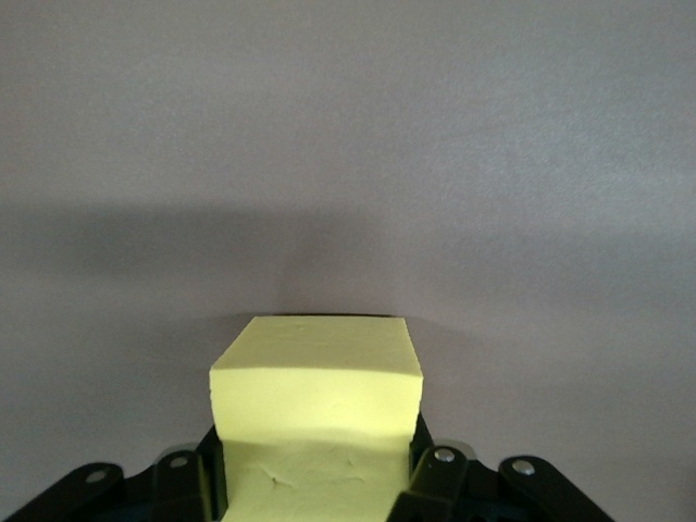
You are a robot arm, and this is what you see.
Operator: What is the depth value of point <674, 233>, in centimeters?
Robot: 17.5 centimeters
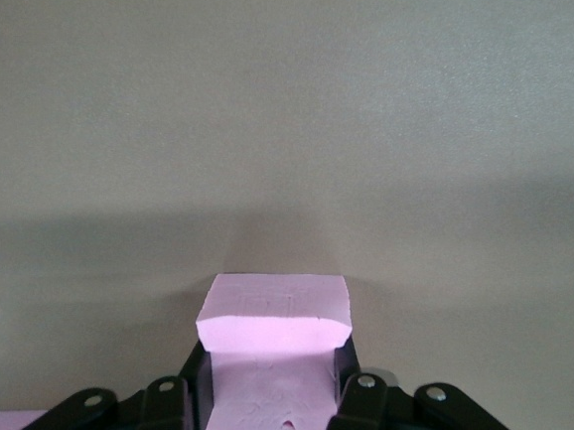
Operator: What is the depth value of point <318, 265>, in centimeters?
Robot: 19.3 centimeters
